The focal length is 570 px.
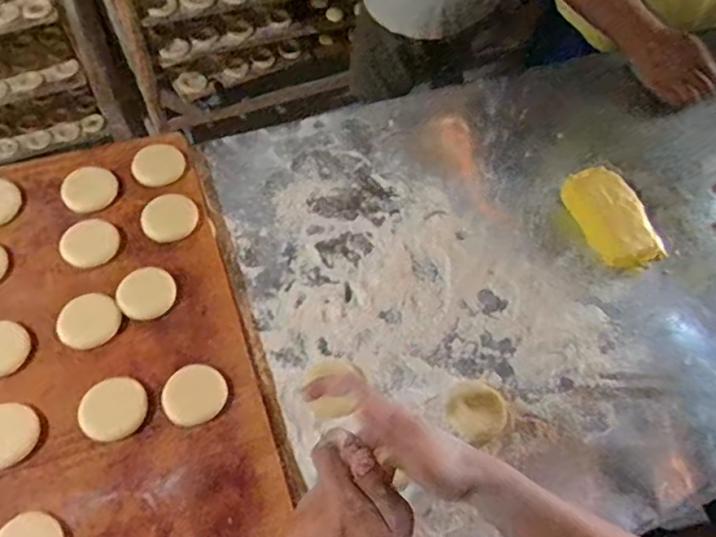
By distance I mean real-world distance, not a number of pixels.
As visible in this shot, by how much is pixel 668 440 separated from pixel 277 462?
0.42 meters

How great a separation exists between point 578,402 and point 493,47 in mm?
910

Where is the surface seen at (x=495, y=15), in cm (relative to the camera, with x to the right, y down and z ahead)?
(29.4, -54.0, 120.9)

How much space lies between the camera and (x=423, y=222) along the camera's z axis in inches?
29.41

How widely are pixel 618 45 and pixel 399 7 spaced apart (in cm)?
54.5

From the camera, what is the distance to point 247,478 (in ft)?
1.81

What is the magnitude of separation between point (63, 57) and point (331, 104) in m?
0.80

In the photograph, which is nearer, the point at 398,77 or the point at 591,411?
the point at 591,411

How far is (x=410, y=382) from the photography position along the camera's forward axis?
636mm

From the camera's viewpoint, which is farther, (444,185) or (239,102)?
(239,102)

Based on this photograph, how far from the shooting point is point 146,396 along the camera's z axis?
590 millimetres

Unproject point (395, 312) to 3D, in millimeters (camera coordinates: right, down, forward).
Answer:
(45, 53, 679)

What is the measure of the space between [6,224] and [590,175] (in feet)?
2.43

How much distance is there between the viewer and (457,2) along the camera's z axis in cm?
120.5

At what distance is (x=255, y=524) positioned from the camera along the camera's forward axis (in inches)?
21.04

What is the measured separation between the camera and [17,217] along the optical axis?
68.4cm

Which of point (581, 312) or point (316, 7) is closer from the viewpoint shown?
point (581, 312)

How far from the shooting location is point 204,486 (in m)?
0.55

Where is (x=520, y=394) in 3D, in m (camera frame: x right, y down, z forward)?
(0.182, 0.141, 0.635)

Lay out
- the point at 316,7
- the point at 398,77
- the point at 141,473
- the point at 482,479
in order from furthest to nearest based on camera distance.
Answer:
the point at 316,7 → the point at 398,77 → the point at 141,473 → the point at 482,479

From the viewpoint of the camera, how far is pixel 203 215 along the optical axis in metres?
0.71

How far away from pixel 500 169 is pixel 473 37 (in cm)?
61.3

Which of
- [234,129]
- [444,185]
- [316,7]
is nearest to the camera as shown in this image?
[444,185]
